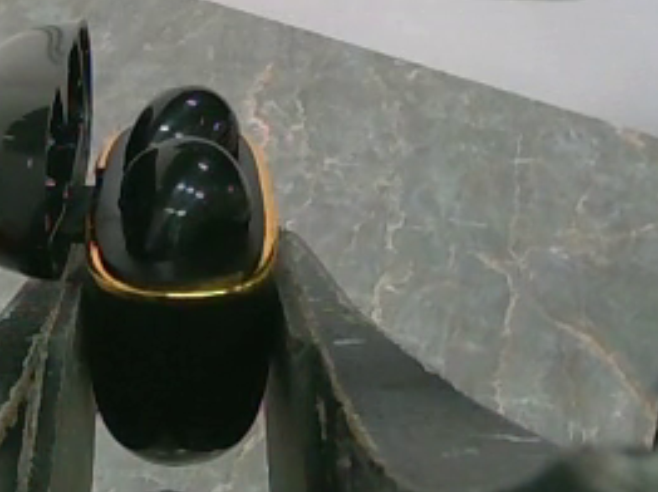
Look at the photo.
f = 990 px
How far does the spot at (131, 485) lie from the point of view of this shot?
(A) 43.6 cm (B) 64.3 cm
A
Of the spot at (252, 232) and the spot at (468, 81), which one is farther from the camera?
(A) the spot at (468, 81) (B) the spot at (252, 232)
A
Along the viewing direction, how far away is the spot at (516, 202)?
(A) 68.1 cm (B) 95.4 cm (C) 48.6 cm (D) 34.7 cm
A
